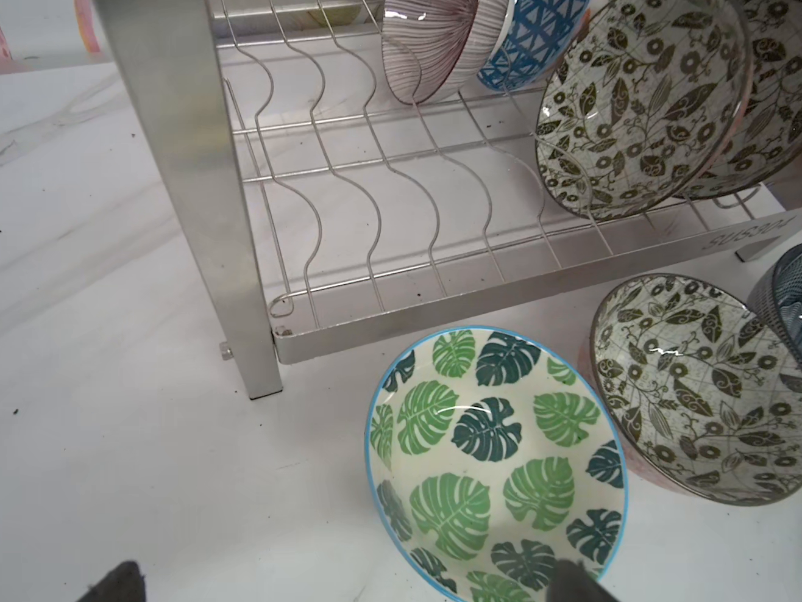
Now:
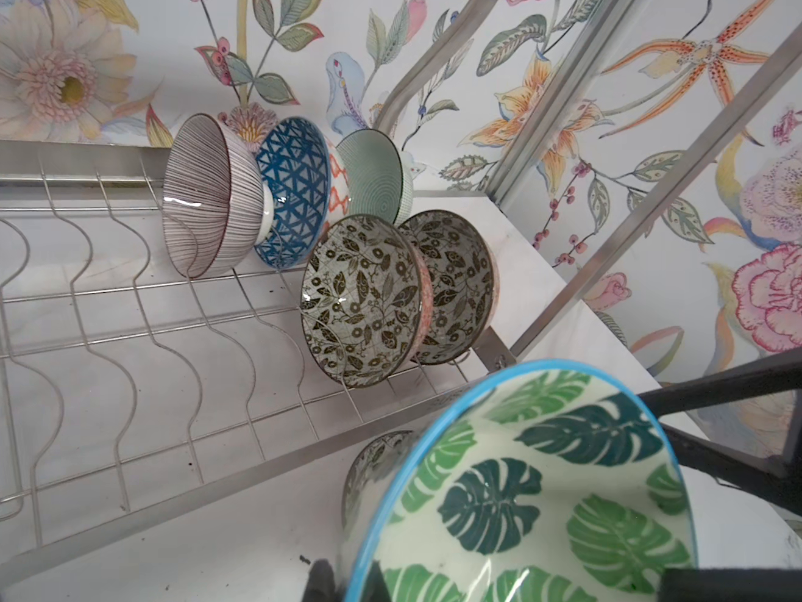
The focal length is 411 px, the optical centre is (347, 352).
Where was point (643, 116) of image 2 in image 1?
out of view
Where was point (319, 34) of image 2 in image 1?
out of view
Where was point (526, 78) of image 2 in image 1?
out of view
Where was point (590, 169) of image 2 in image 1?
out of view
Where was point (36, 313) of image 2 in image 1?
[288, 141]
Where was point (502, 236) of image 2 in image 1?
out of view
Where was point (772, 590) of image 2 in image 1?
moved
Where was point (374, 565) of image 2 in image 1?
moved
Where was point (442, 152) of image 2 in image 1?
out of view
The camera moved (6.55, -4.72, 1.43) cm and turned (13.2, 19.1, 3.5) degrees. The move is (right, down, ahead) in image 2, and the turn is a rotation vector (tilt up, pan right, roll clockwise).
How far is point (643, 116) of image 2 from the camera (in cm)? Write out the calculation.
Same point in image 1: out of view, so can't triangulate
Depth ≈ 56.9 cm
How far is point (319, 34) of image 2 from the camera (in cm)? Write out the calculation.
Same point in image 1: out of view, so can't triangulate
Depth ≈ 43.9 cm
